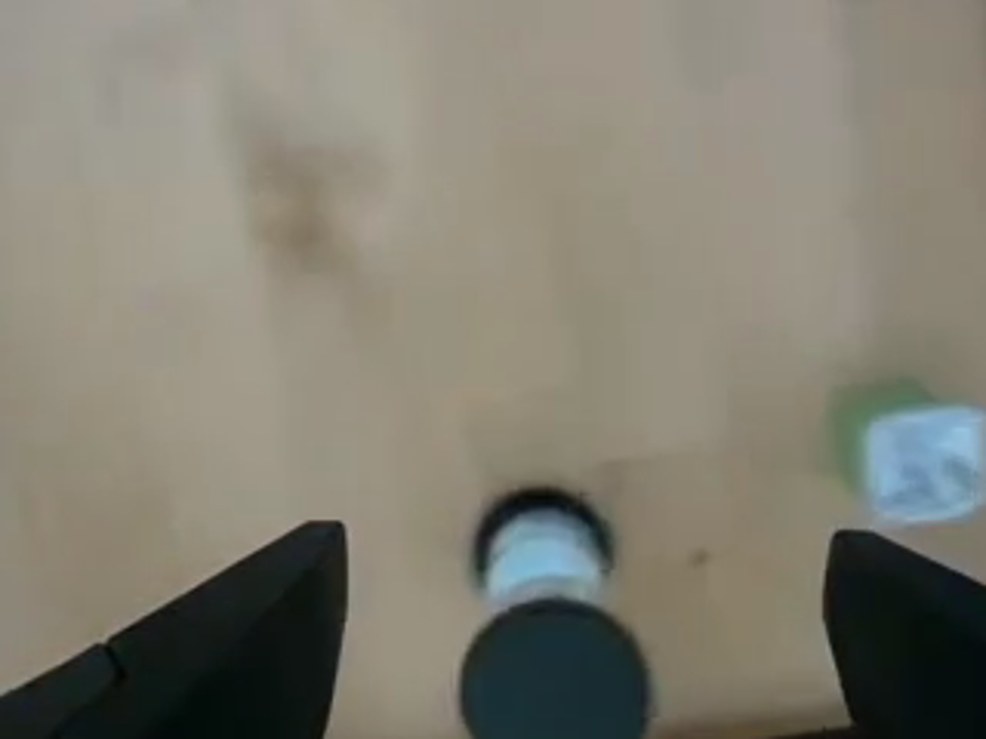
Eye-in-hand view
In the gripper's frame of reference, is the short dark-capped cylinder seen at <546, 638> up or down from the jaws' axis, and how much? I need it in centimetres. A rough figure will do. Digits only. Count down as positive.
8
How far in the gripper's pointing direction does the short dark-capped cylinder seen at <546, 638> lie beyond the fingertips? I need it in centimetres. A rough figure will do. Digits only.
10
